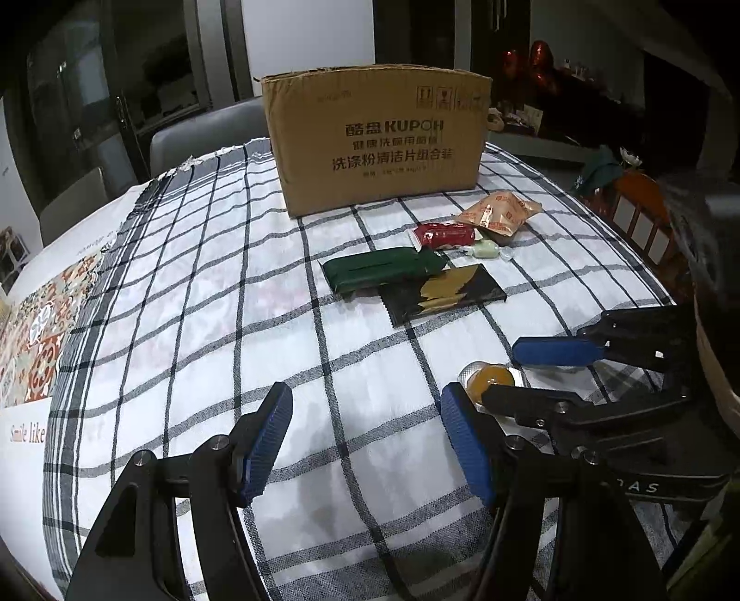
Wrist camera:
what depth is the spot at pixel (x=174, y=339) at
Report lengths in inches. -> 7.5 inches
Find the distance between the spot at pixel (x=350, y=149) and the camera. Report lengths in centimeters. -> 23.6 centimeters
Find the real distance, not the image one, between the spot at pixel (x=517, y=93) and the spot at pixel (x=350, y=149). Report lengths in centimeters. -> 275.7 centimeters
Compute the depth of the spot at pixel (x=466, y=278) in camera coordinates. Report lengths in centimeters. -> 20.3 centimeters
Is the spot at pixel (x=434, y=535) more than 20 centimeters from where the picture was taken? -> No
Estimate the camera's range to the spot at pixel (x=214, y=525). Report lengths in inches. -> 1.8 inches
